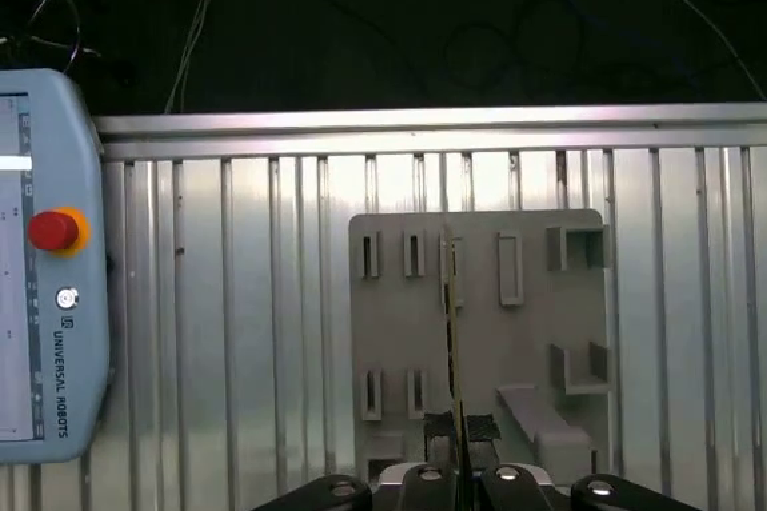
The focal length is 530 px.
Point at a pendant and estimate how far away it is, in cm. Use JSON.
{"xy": [47, 282], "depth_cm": 38.9}
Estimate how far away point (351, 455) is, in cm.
43.1
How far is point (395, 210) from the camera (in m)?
0.437
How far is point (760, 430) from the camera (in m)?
0.440
